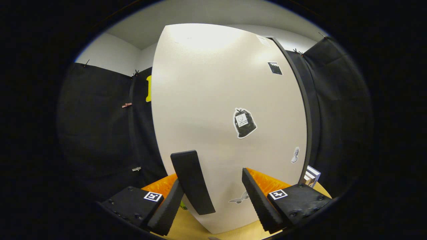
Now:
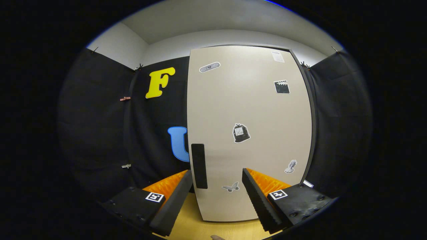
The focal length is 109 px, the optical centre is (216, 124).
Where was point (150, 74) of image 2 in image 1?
[147, 78]
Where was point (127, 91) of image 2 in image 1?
[128, 98]
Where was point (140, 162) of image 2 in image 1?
[149, 164]
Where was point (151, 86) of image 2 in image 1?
[149, 90]
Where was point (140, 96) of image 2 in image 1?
[140, 101]
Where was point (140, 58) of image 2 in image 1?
[134, 64]
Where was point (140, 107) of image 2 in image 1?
[142, 111]
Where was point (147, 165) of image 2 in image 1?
[156, 166]
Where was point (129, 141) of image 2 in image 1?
[137, 145]
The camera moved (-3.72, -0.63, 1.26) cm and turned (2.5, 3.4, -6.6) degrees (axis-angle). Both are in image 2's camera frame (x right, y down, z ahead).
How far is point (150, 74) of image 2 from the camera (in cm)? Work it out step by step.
In image 1: (147, 78)
Lens distortion: too large to triangulate
Estimated depth ≈ 77.4 cm
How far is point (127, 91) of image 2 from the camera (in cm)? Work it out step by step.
In image 1: (128, 98)
Lens distortion: too large to triangulate
Estimated depth ≈ 75.4 cm
